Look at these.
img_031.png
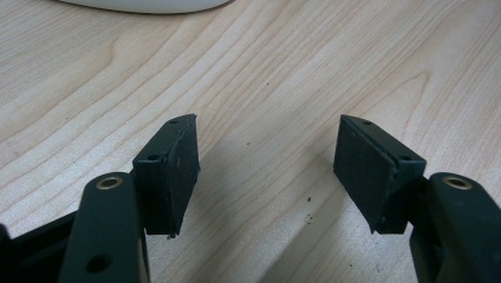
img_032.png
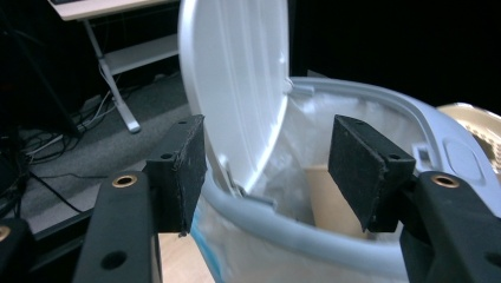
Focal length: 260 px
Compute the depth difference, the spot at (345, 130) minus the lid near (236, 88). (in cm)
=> -7.6
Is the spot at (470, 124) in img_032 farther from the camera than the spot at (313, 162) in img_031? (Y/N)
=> Y
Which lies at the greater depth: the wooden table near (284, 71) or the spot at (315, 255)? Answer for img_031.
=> wooden table near (284, 71)
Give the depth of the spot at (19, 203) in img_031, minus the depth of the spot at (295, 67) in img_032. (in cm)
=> -152.5
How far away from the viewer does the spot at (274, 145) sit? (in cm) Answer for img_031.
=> 11.1
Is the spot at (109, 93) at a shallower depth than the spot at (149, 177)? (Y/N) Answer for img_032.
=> N
